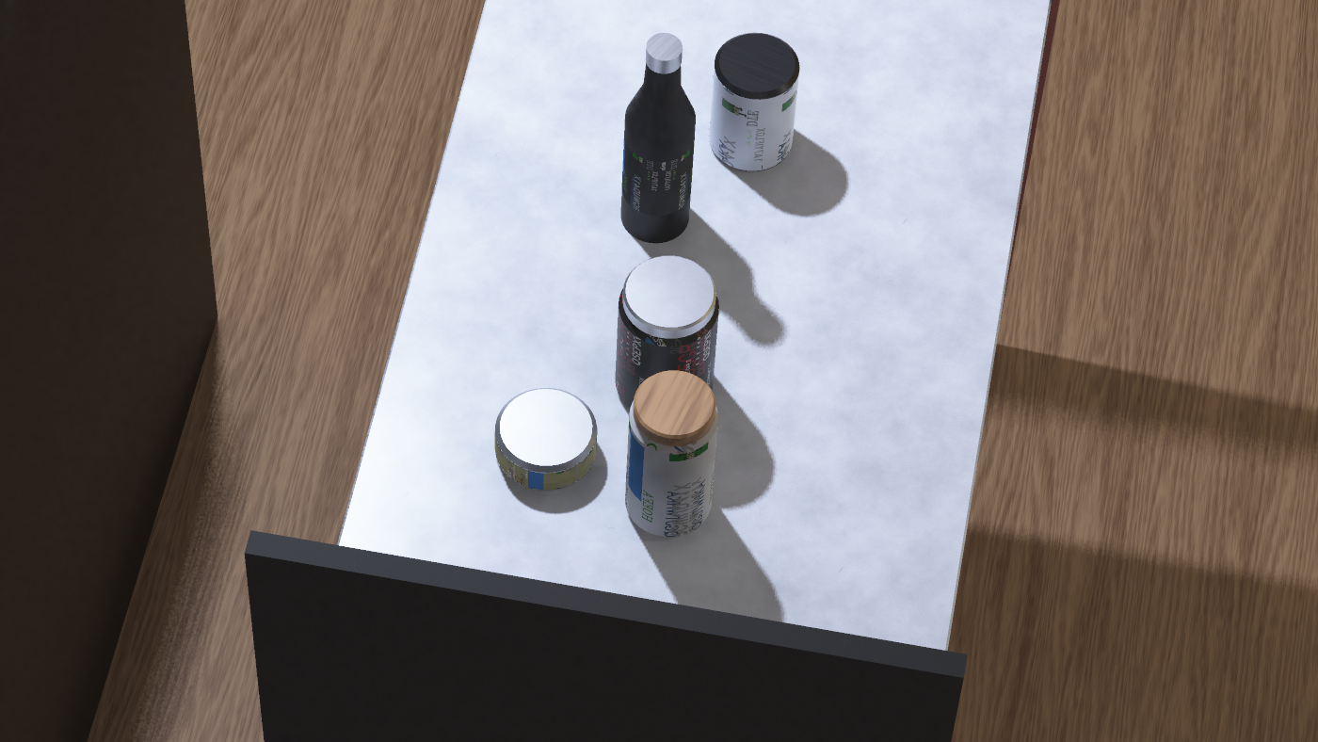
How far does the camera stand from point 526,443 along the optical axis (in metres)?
3.14

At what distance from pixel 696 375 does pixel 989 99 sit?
447 millimetres

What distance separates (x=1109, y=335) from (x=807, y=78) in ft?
2.90

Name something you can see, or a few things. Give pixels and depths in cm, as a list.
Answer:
- can (545, 439): 314.6 cm

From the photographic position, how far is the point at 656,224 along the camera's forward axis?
3.29m

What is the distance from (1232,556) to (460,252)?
3.666ft

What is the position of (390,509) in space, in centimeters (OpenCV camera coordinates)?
(-22.2, 11.5, 314.3)

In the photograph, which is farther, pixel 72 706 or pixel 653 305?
pixel 72 706

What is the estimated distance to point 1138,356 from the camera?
4181 millimetres

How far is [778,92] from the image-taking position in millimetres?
3272

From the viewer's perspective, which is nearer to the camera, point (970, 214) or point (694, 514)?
point (694, 514)

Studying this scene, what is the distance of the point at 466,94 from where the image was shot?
3397mm

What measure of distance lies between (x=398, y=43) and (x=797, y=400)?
1316 millimetres

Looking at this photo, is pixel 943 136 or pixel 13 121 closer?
pixel 13 121

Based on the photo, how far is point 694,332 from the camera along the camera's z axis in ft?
10.19

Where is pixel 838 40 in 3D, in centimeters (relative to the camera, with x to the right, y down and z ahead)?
(16.3, -29.9, 344.7)

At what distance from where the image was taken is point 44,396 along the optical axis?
3.43 metres

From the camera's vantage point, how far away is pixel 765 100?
128.82 inches
